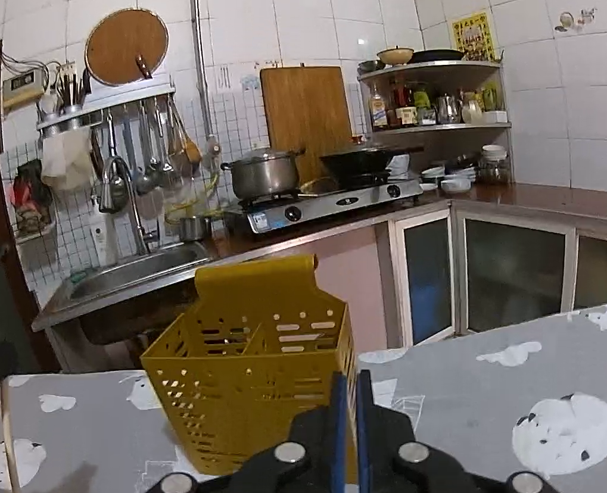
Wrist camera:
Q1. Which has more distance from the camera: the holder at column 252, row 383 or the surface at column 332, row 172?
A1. surface at column 332, row 172

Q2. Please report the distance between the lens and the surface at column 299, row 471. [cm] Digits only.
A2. 7.1

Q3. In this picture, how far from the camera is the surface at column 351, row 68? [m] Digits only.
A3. 1.763

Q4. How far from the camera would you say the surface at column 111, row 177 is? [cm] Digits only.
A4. 113.2

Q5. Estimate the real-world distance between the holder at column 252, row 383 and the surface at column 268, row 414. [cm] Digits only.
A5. 2.8

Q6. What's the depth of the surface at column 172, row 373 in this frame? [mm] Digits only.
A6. 244

